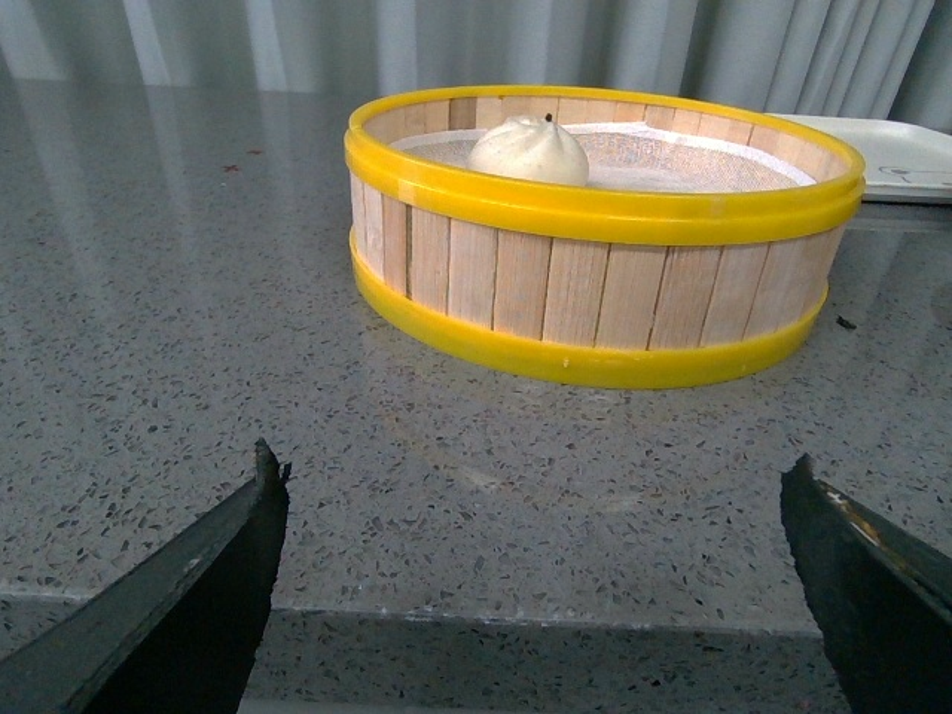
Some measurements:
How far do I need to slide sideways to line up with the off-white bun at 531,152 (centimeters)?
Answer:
1.6 cm to the right
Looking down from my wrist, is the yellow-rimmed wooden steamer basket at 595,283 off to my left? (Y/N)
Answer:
N
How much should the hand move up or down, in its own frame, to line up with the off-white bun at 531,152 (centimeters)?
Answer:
2.0 cm up
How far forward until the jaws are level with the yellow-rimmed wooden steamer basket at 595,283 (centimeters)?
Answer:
10.1 cm
